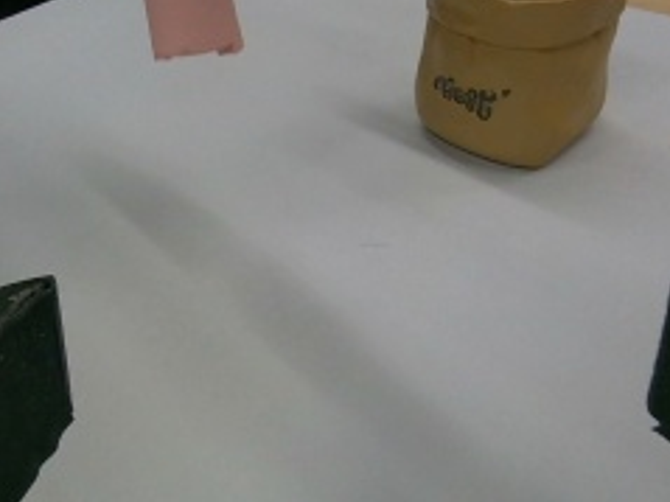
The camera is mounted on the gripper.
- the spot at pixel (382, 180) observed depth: 285 mm
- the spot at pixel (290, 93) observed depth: 355 mm
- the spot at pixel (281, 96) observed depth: 354 mm
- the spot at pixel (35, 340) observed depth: 78 mm
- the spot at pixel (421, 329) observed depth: 220 mm
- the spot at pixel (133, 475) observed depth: 190 mm
